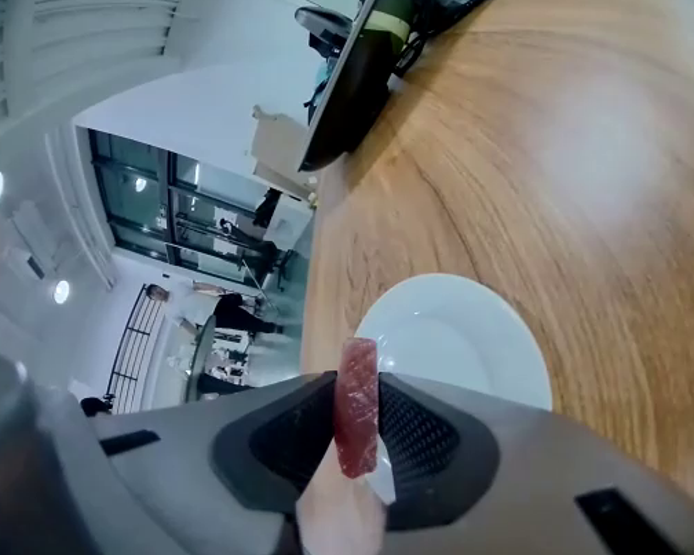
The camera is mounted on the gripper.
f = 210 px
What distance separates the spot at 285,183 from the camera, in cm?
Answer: Maybe 290.9 centimetres.
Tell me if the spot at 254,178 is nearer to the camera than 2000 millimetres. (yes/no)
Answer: No
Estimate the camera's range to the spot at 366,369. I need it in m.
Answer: It's about 0.103 metres away.
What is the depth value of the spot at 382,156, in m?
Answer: Roughly 0.274 metres from the viewpoint.
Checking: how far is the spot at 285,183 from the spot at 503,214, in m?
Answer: It's about 3.277 metres.
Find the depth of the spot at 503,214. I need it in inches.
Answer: I'd say 4.1 inches.
